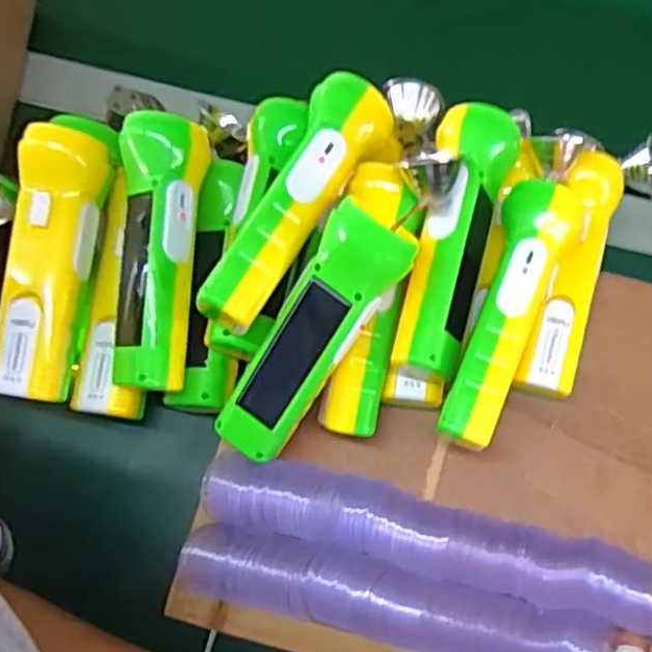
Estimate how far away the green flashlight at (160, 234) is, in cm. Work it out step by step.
Opposite edges: (164, 111), (155, 392)
Actual span ≈ 17.3 cm
Span in pixels = √((164 − 155)² + (392 − 111)²) = 281 px
Focal length ≈ 680 px
Depth = focal length × actual span ÷ span in pixels = 680 × 17.3 ÷ 281 = 41.9 cm
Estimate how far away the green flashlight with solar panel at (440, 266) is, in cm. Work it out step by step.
Opposite edges: (484, 104), (424, 408)
Actual span ≈ 18.9 cm
Span in pixels = √((484 − 424)² + (408 − 104)²) = 310 px
Depth = focal length × actual span ÷ span in pixels = 680 × 18.9 ÷ 310 = 41.5 cm
